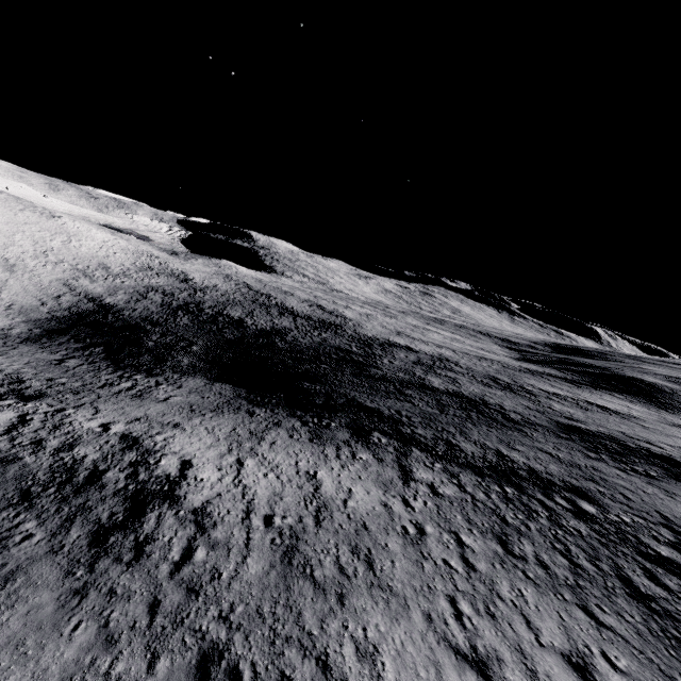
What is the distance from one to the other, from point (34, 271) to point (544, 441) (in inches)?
3366

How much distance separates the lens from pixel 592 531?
16953 millimetres

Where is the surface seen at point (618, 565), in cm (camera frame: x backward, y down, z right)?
(-1466, 969, 1198)

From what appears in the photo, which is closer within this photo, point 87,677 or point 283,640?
point 87,677

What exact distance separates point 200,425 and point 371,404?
16.1 m

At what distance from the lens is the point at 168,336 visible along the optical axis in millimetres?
54094

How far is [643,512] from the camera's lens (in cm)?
1945

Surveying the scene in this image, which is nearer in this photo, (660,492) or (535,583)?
(535,583)

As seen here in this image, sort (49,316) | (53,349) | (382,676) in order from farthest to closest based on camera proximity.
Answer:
(49,316)
(53,349)
(382,676)

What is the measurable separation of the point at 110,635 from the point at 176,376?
33426 millimetres

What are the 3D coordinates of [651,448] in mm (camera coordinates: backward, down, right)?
(-31062, 9853, 28393)

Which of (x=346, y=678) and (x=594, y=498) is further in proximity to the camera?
(x=594, y=498)

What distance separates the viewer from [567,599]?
40.2ft

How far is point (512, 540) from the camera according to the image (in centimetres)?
1530

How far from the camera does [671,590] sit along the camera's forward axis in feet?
44.7

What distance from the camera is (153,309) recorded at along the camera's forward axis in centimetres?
6644

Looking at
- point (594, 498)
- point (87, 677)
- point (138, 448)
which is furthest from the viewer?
point (594, 498)

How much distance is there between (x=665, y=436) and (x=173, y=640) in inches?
1880

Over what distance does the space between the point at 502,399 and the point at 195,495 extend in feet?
124

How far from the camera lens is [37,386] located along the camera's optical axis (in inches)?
1141

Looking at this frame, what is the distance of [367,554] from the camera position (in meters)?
12.8

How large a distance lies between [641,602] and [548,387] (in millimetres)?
47851

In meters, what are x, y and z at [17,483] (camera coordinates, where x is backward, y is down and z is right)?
(-13.97, 5.87, -13.25)
